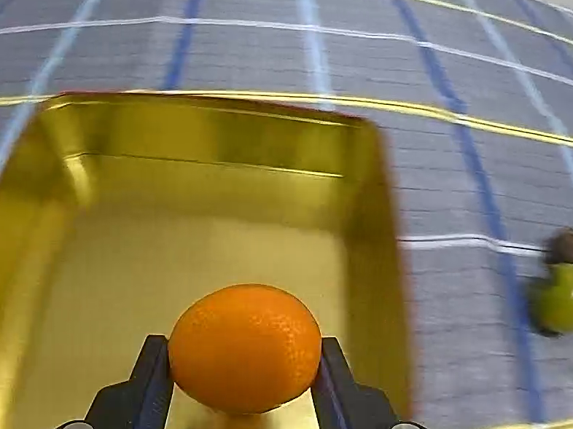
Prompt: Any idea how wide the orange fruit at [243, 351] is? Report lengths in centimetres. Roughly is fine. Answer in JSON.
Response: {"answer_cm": 4}

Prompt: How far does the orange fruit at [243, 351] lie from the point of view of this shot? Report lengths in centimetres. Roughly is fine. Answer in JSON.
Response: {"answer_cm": 10}

